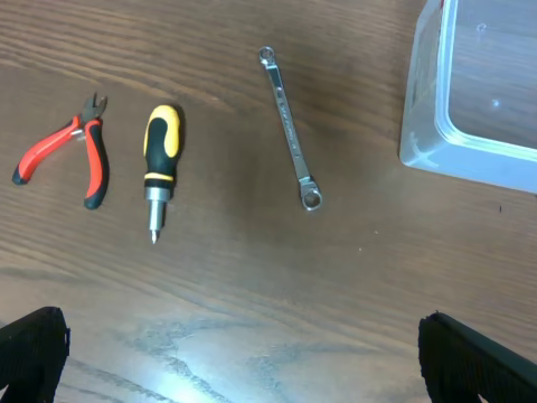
Prompt: Is the pointing axis of your fingers within 3.5 centimetres of the yellow-and-black screwdriver? Return a boolean.
Response: False

Prompt: Please say whether the silver wrench lies to the right of the robot's hand. Return a boolean.
Response: True

Prompt: How far forward until the jaws are level with the silver wrench? Answer in a sentence.
Response: Along the gripper's pointing direction, the silver wrench lies ahead of the fingertips by 26.3 centimetres.

